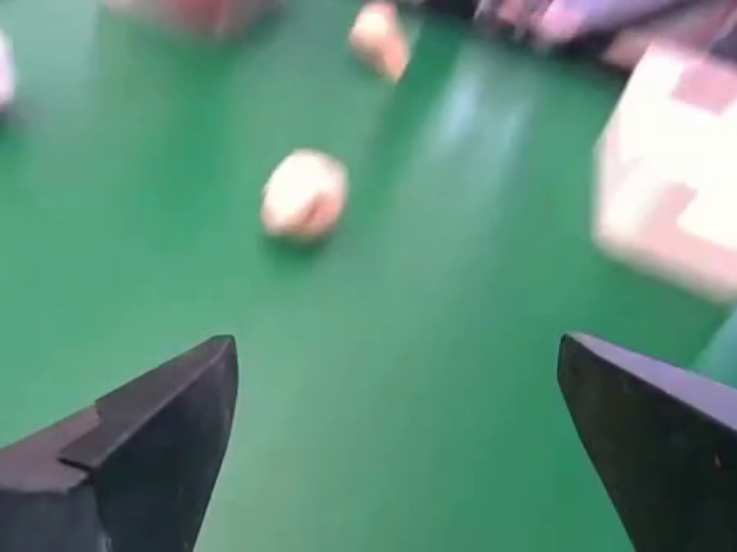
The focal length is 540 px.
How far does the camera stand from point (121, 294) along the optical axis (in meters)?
0.275

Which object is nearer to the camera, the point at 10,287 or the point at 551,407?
the point at 10,287

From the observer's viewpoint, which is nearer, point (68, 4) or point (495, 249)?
point (495, 249)

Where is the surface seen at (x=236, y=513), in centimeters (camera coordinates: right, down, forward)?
(-5.6, 10.0, 22.3)

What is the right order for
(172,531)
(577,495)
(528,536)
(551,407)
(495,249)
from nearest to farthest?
1. (172,531)
2. (528,536)
3. (577,495)
4. (551,407)
5. (495,249)

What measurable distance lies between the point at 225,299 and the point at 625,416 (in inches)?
9.36

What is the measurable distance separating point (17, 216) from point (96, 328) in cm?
9.0

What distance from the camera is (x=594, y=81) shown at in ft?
2.040

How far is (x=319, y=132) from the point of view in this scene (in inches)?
16.33

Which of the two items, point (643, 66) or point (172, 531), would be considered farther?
point (643, 66)

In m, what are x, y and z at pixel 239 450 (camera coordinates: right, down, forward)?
(-0.059, 0.079, 0.241)

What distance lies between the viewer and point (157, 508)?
0.243 ft

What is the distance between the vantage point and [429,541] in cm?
23.8

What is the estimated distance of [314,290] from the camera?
12.26 inches

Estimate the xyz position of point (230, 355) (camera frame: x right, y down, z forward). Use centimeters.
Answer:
(-2.7, 1.6, 10.5)

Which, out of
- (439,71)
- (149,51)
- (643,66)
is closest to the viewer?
(149,51)

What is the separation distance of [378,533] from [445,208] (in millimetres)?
234

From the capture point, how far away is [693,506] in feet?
0.238

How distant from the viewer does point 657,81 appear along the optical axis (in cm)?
49.1

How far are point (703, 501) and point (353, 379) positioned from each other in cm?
21.7

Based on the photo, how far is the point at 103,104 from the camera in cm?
36.8

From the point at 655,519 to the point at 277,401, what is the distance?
202 millimetres

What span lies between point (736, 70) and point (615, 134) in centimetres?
26.6
